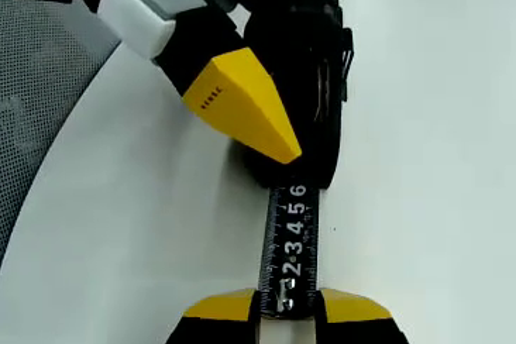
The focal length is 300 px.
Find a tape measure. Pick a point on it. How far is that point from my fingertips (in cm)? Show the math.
Where the fingertips would meet: pixel (286, 287), depth ≈ 12.5 cm
Tape measure: pixel (288, 282), depth ≈ 11.5 cm
Ahead = object depth - fingertip depth = 11.5 - 12.5 = -1.0 cm
Right of the fingertips ≈ 0.0 cm
Down from the fingertips ≈ -0.7 cm
Total distance = √(ahead² + right² + down²) = √((-1.0)² + 0.0² + (-0.7)²) = 1.2 cm
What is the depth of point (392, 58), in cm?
22.1
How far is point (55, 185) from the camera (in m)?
0.18
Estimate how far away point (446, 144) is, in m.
0.17
